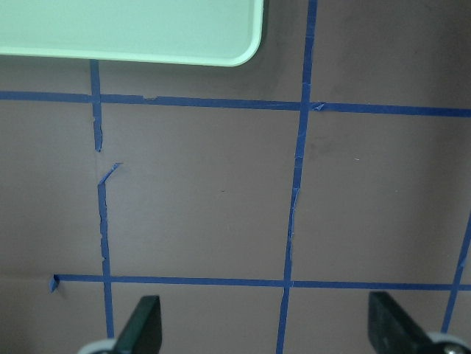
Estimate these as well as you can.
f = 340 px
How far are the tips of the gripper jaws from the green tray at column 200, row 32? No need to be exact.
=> 31 centimeters
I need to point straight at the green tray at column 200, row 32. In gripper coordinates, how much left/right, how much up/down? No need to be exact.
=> left by 5 centimeters, then up by 20 centimeters
